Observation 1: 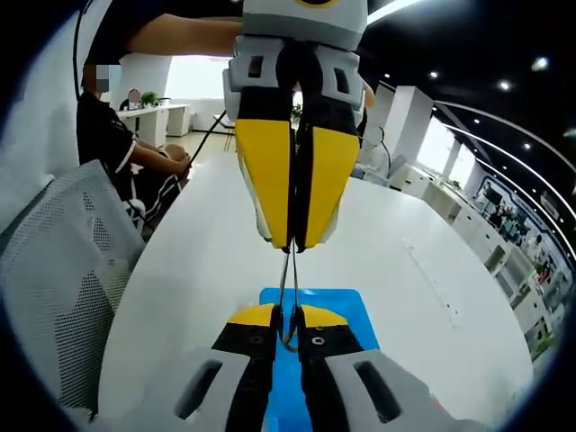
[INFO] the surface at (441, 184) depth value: 2387 millimeters
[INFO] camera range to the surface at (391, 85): 3325 millimeters
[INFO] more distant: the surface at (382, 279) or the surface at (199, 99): the surface at (199, 99)
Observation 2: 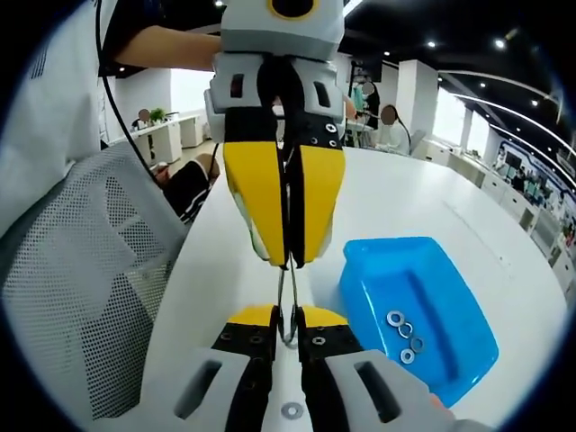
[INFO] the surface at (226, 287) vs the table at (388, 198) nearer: the surface at (226, 287)
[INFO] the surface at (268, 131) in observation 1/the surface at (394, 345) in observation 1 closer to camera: the surface at (268, 131) in observation 1
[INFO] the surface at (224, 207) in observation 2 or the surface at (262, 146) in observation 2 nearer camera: the surface at (262, 146) in observation 2
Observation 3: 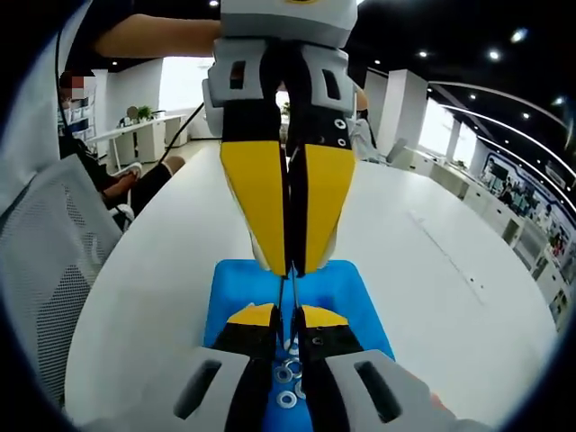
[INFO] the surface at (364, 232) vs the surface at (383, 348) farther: the surface at (364, 232)
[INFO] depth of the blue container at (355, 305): 146 millimeters
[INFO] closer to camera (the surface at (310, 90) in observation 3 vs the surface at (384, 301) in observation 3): the surface at (310, 90) in observation 3
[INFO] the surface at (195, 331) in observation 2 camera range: 133 millimeters
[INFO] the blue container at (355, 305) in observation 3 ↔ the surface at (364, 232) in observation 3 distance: 185 millimeters
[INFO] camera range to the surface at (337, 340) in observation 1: 69 millimeters
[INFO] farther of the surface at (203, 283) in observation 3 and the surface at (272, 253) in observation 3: the surface at (203, 283) in observation 3
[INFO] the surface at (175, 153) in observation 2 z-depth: 2821 millimeters
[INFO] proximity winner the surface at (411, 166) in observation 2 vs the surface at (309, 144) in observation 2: the surface at (309, 144) in observation 2
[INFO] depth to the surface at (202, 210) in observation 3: 299 millimeters
